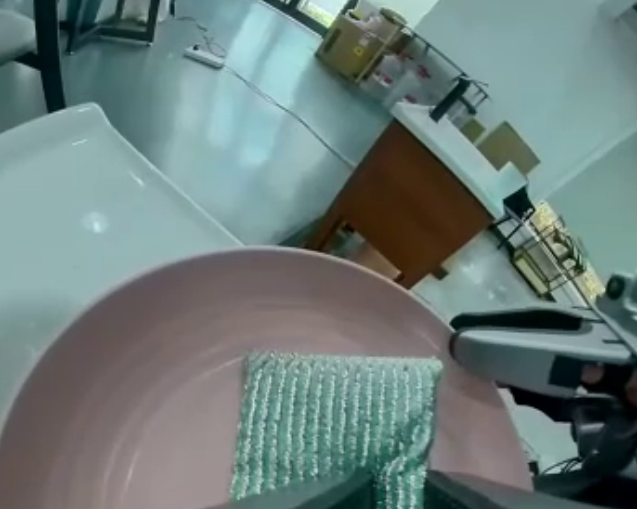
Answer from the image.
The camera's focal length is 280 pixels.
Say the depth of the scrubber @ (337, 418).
108 millimetres

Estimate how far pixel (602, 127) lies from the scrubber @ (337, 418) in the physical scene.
3754 millimetres

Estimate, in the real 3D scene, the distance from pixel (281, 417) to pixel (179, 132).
1162 millimetres

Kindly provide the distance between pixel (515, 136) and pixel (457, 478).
3495 millimetres

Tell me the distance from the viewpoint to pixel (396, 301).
164 millimetres

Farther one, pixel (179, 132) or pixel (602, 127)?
pixel (602, 127)

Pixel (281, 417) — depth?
111 millimetres

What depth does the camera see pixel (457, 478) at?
68 millimetres

